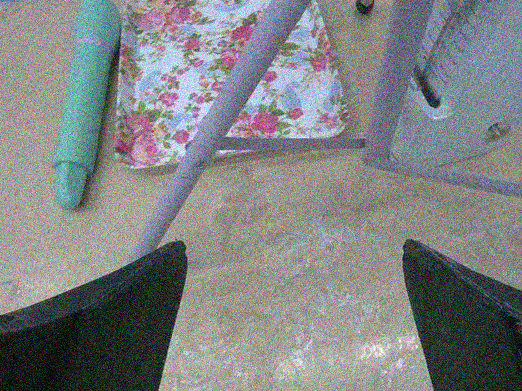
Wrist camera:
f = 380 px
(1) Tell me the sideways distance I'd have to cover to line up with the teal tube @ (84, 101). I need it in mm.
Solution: 191 to the left
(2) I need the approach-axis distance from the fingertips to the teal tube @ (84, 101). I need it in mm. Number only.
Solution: 222
